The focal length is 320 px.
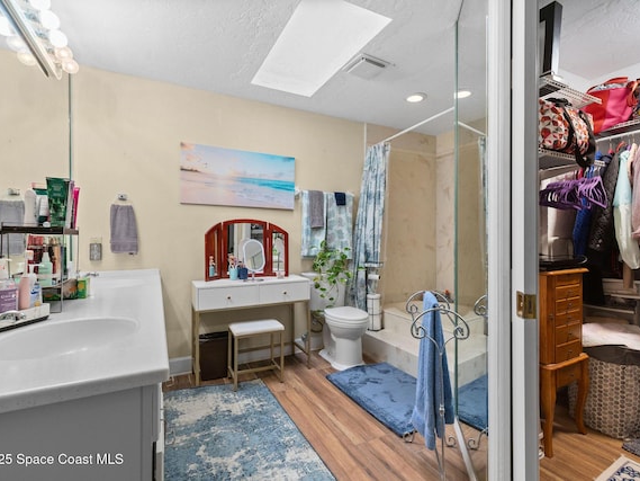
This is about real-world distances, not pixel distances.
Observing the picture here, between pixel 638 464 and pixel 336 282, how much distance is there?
89.8 inches

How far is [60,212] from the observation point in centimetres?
137

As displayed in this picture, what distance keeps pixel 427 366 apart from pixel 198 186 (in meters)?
2.29

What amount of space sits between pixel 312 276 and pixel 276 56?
1894 mm

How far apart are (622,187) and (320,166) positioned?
92.7 inches

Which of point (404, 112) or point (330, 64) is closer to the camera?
point (330, 64)

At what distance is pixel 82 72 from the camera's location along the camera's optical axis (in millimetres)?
2422

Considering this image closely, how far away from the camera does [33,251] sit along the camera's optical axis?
1380mm

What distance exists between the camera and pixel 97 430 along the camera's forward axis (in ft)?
2.30

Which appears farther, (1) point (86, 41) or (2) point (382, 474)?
(1) point (86, 41)

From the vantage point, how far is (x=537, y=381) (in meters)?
1.00

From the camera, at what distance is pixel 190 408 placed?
7.11 feet

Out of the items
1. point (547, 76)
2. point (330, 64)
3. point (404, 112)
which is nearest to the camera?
point (547, 76)

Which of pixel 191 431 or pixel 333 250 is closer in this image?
pixel 191 431

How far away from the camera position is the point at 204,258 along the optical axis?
9.38 ft

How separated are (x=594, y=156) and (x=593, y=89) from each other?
64cm

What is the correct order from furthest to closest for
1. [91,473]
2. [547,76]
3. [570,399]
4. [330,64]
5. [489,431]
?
[330,64] > [570,399] > [547,76] > [489,431] > [91,473]

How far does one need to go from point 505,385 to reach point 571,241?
1.53 meters

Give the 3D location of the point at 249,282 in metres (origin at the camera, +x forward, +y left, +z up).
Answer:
(2.73, 0.60, -0.35)

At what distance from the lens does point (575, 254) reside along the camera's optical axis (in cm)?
200

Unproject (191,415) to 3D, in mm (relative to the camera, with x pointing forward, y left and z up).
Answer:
(2083, 820, -1121)

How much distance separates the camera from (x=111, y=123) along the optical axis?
2.52 m

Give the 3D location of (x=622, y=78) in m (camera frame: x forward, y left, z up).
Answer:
(2.01, -1.97, 1.05)
